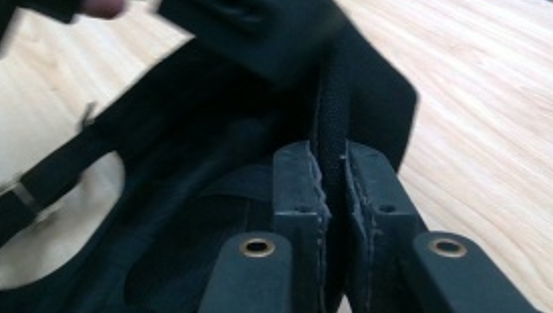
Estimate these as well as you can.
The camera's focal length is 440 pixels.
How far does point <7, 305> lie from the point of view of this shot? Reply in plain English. From where the picture was taken, point <7, 305> is about 188mm away.
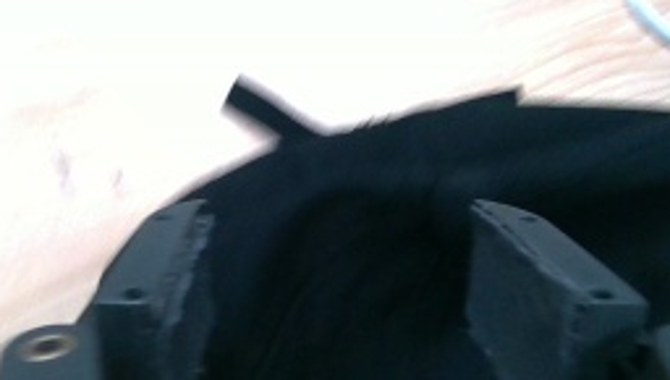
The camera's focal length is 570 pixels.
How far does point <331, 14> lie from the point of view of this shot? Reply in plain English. From where the picture was taken, point <331, 14> is about 332mm away.
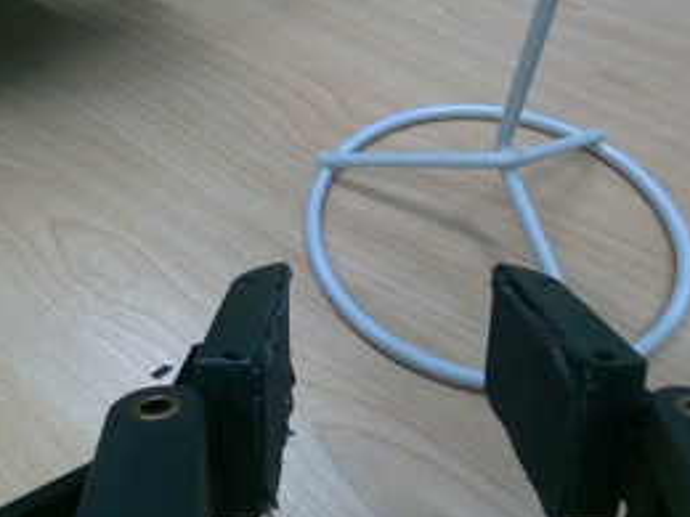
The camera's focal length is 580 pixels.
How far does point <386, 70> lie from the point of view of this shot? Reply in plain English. From where the picture was taken, point <386, 70> is about 275mm away.
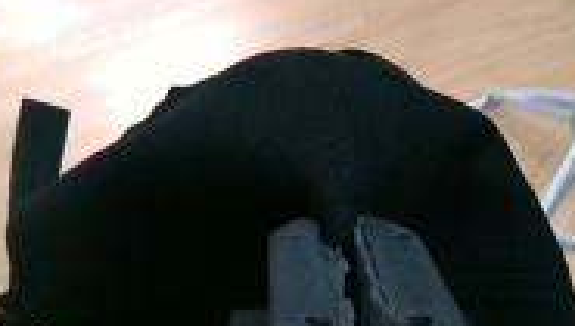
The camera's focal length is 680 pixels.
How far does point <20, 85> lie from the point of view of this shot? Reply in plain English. From where the picture was taken, point <20, 85> is about 380mm away.
